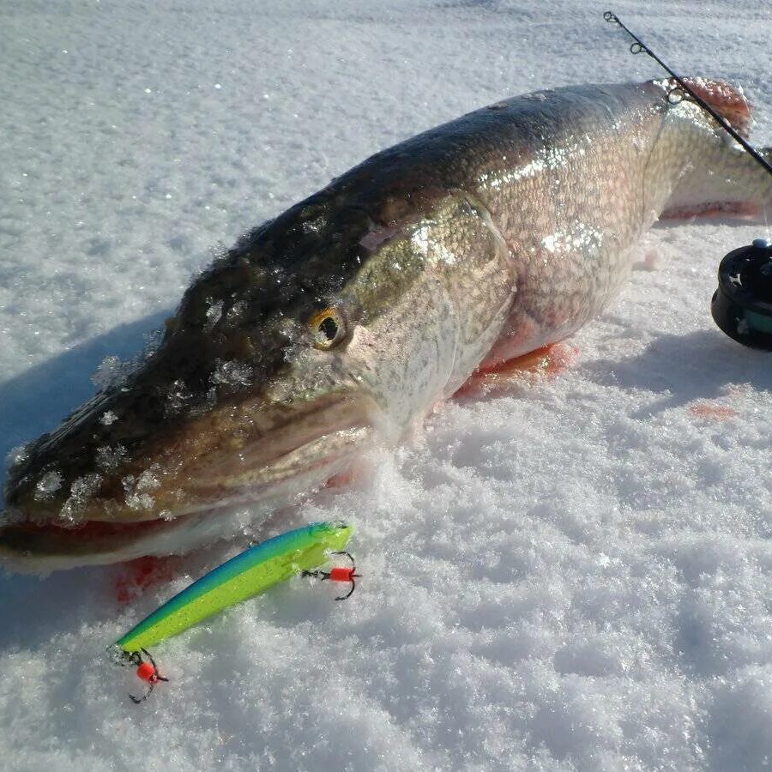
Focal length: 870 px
Edge to edge, how wide is the fishing lure at pixel (237,588), in meters? -> 0.015
Give me a length estimate for the fishing lure at pixel (237,588). Measure in meters. -> 0.097
Estimate the camera's range to the fishing lure at pixel (237,588). Measure in meters. -> 0.314
